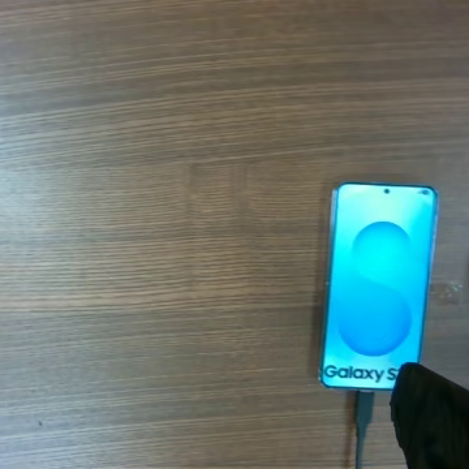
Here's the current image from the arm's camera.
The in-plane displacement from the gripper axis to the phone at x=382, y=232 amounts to 5.1in right and 2.0in down.
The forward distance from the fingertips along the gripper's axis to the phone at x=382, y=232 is 7.4in.
